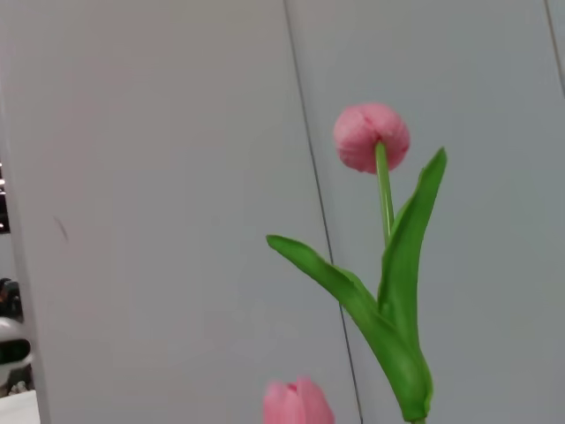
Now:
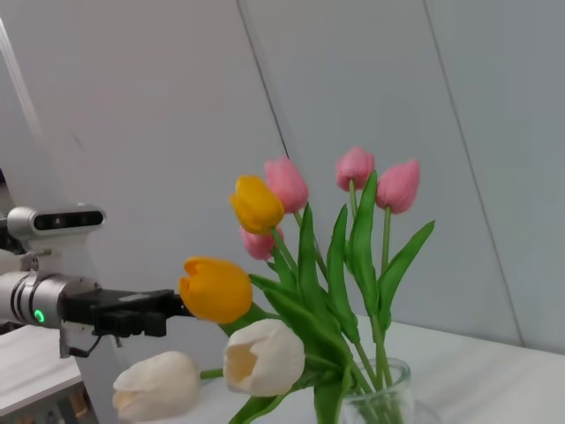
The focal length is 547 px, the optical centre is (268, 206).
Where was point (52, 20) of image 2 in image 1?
[55, 70]
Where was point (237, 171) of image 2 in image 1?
[266, 286]
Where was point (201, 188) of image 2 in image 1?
[215, 303]
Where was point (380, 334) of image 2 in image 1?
out of view
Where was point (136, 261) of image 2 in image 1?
[109, 394]
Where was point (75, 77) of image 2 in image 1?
[72, 143]
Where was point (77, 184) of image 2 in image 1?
[47, 281]
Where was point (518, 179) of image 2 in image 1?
out of view
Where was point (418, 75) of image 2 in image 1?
[546, 207]
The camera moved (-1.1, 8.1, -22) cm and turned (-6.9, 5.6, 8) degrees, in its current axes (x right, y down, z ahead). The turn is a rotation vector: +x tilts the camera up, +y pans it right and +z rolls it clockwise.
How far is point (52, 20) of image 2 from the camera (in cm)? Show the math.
Same point in image 1: (55, 70)
Lens distortion: small
Without the rotation = (55, 70) rotated by (6.9, -5.6, -8) degrees = (-42, 27)
Parallax in x = -42 - 52 = -94 px
Pixels from centre = -42 - 268 = -310 px
Depth = (focal length × move right - pixels from centre × move ahead) / parallax = (547 × (-1.1) - (-310) × (-22)) / (-94) = (-601.7 - 6820) / (-94) = -7421.7 / (-94) = 79.0 cm
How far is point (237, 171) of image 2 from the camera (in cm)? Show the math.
Same point in image 1: (266, 286)
Lens distortion: small
Without the rotation = (266, 286) rotated by (6.9, -5.6, -8) degrees = (219, 223)
Parallax in y = 223 - 171 = 52 px
Pixels from centre = 223 - 206 = 17 px
Depth = (focal length × move down - pixels from centre × move ahead) / parallax = (547 × 8.1 - 17 × (-22)) / 52 = (4430.7 - (-374)) / 52 = 4804.7 / 52 = 92.4 cm
